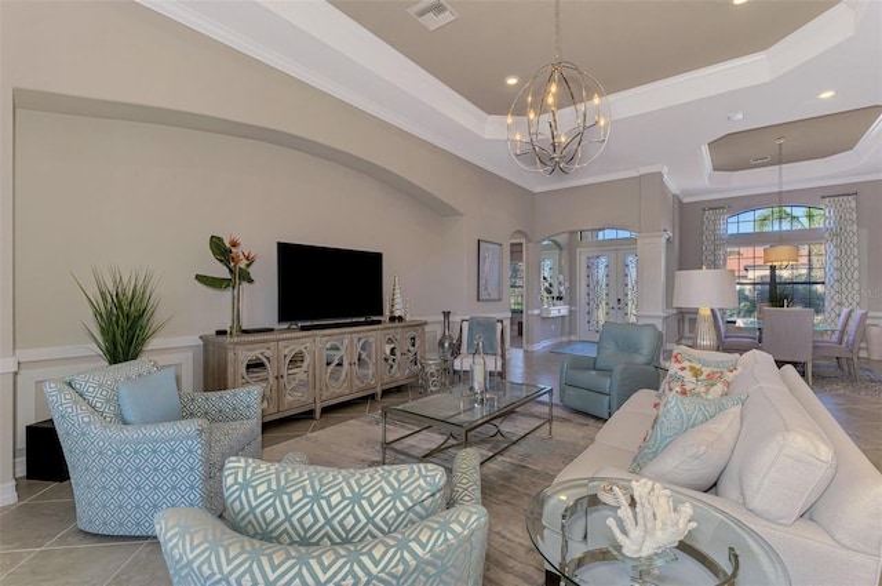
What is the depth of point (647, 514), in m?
1.212
